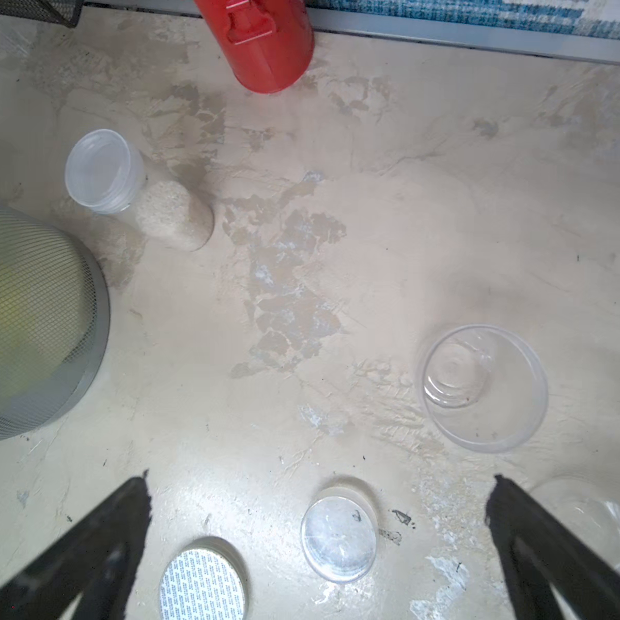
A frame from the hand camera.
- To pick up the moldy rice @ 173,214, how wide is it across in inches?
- About 2.0 inches across.
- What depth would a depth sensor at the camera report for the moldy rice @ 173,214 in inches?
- Around 11.8 inches.
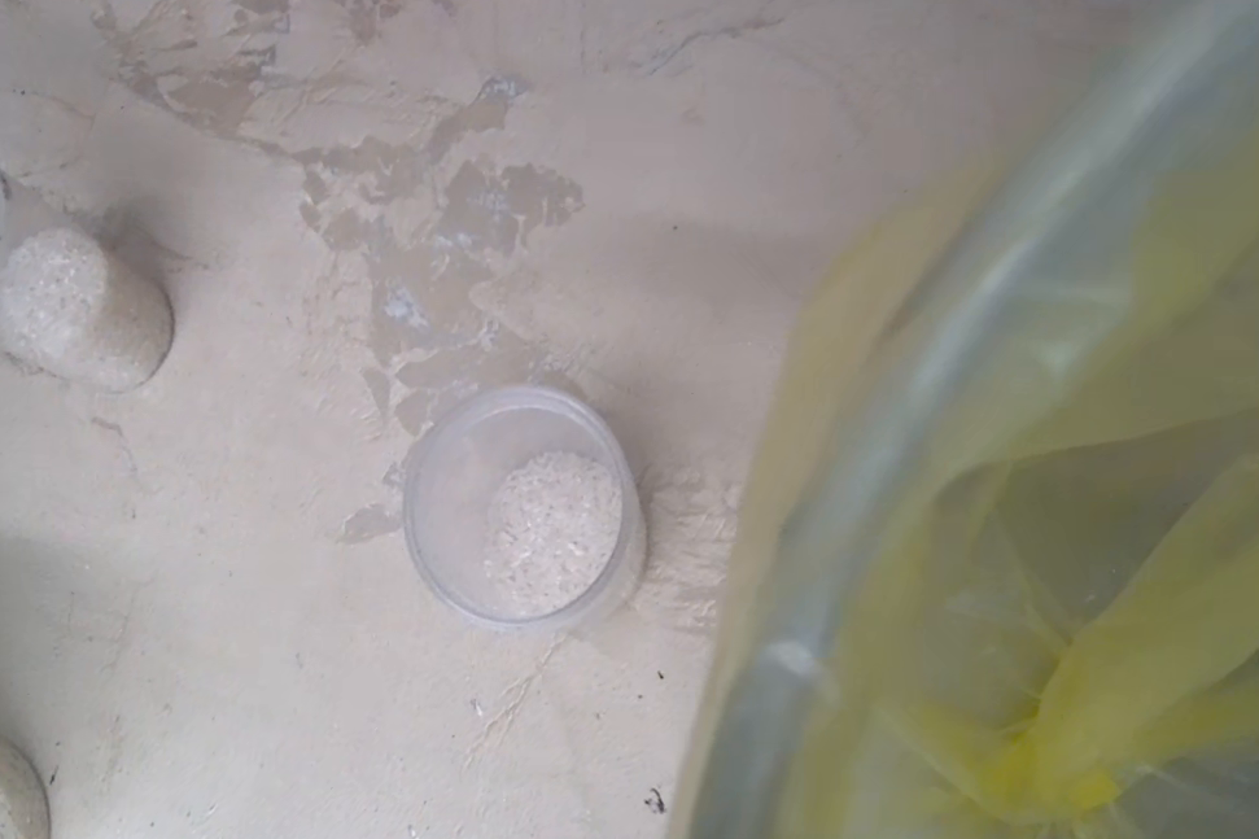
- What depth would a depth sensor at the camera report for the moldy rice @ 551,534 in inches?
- Around 9.7 inches.
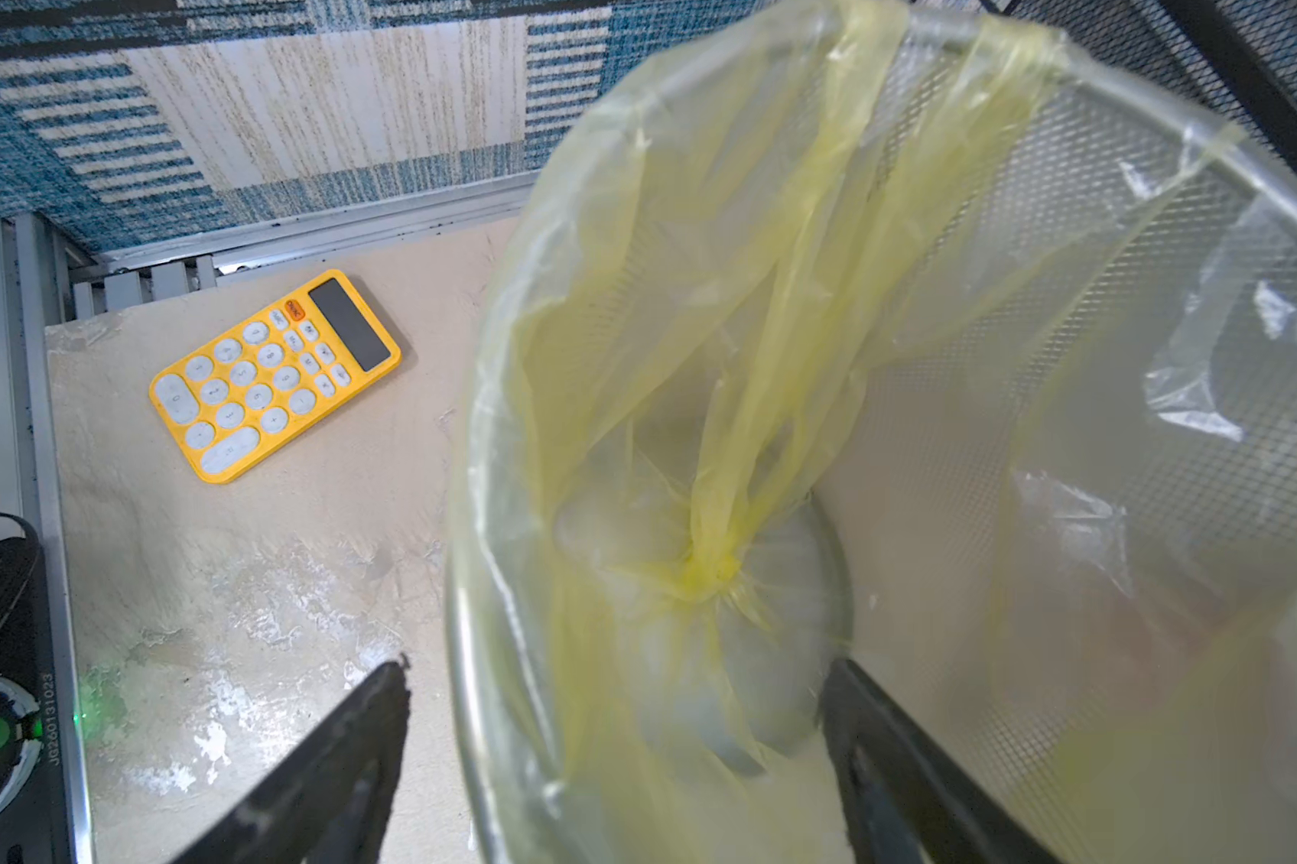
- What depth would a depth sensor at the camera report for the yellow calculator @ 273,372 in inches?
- Around 13.6 inches.
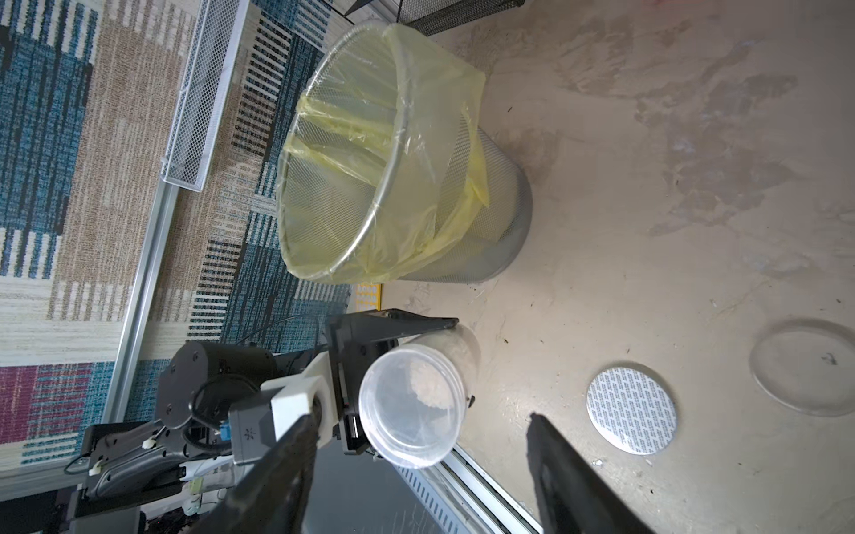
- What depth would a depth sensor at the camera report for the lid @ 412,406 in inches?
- Around 6.1 inches.
